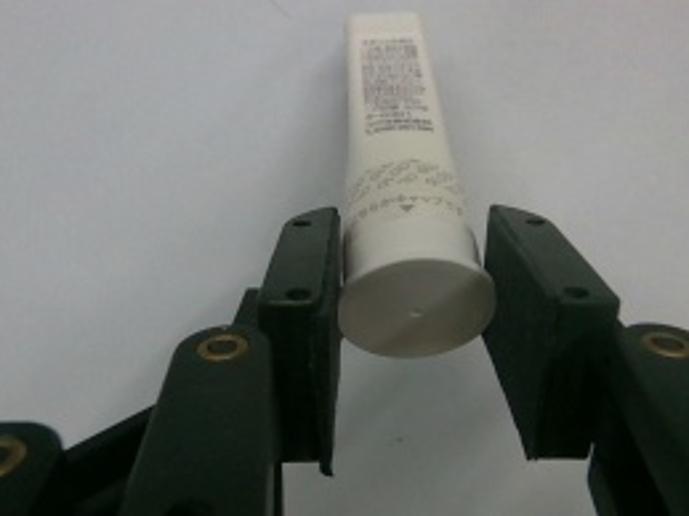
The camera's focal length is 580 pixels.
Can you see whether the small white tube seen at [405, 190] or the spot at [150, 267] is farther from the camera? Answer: the spot at [150, 267]
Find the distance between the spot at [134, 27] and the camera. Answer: about 17.4cm
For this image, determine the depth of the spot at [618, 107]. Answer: about 15.5cm
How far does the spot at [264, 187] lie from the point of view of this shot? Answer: about 15.6cm
